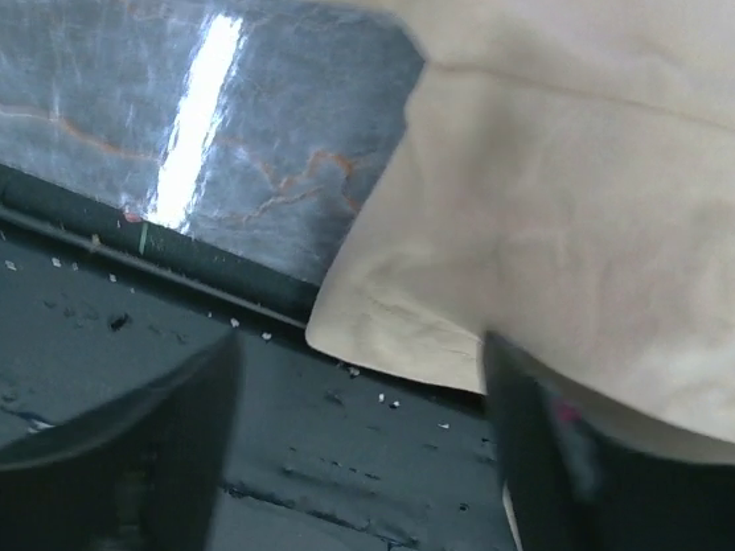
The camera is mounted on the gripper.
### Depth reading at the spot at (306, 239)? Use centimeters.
16.8

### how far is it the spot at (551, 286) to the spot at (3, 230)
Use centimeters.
17.8

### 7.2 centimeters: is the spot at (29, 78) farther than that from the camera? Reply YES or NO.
YES

